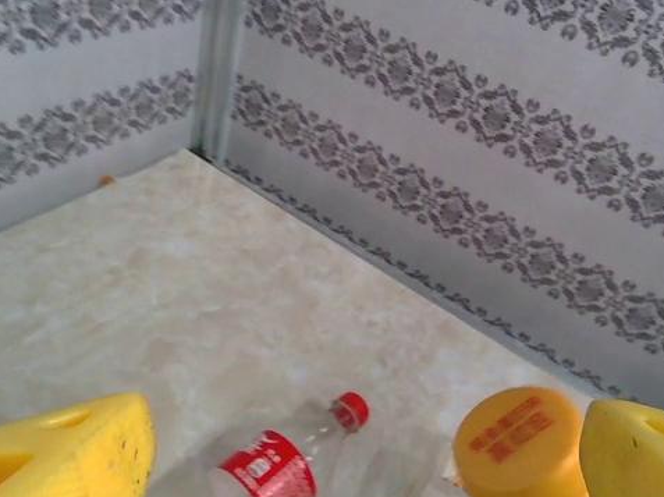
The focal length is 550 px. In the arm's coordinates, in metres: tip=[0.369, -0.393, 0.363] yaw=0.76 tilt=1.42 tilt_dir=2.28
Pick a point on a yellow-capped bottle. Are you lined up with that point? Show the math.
Yellow-capped bottle: pixel (517, 443)
Spot straight below the gripper: below the image
Offset right in the image ≈ 0.036 m
Offset up in the image ≈ 0.010 m
Image right, in the arm's axes = (cos(yaw), sin(yaw)) = (cos(0.76), sin(0.76)) = (0.725, 0.689)
Image up, in the arm's axes = (-sin(yaw), cos(yaw)) = (-0.689, 0.725)
Move = offset right * image right + offset up * image up = 0.036 * (0.725, 0.689) + 0.010 * (-0.689, 0.725) = (0.019, 0.032) m
Goal = tip + move = (0.369, -0.393) + (0.019, 0.032) = (0.388, -0.361) m
Distance to move = sqrt(0.019^2 + 0.032^2) = 0.037 m
Lined up (within 0.02 m)? 0.037 >= 0.02, so no
